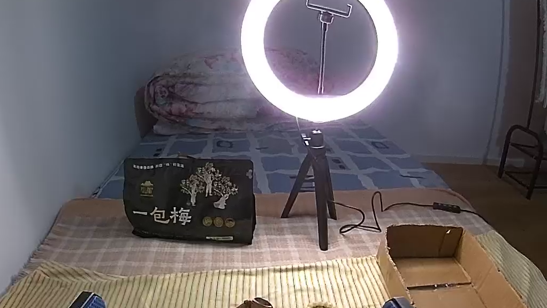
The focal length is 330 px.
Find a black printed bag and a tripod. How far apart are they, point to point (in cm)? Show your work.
Black printed bag: pixel (172, 197), depth: about 56.8 cm
Tripod: pixel (314, 144), depth: about 54.8 cm
Gap in the image plane: about 26.1 cm
Depth gap = 56.8 - 54.8 = 2.0 cm
Straight-line distance = sqrt(gap in the image plane^2 + depth gap^2) = sqrt(26.1^2 + 2.0^2) = 26.2 cm
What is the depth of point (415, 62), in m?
1.612
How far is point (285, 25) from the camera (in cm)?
151.9
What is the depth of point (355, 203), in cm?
71.0
